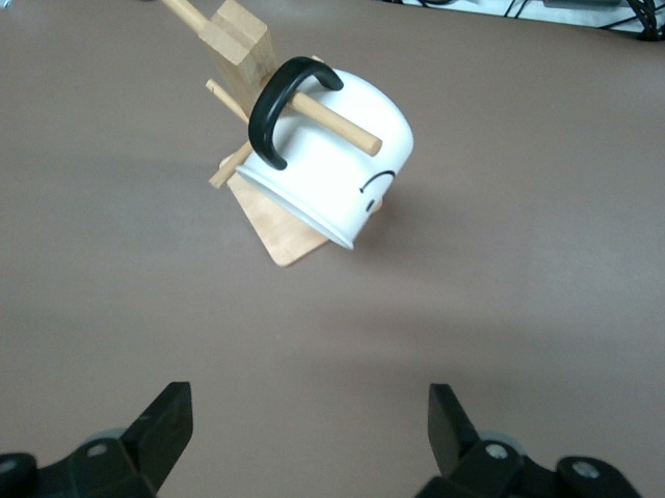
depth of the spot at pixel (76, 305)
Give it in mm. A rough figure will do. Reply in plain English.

The camera is 528 millimeters from the spot at pixel (76, 305).

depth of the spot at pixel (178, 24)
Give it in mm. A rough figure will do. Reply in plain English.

The camera is 545 millimeters from the spot at pixel (178, 24).

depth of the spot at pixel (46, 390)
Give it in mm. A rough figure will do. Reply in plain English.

The camera is 522 millimeters from the spot at pixel (46, 390).

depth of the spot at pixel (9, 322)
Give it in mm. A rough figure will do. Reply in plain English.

The camera is 527 millimeters from the spot at pixel (9, 322).

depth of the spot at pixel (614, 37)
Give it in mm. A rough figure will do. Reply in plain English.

The camera is 534 millimeters from the spot at pixel (614, 37).

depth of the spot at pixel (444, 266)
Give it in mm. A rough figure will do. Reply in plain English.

The camera is 524 millimeters from the spot at pixel (444, 266).

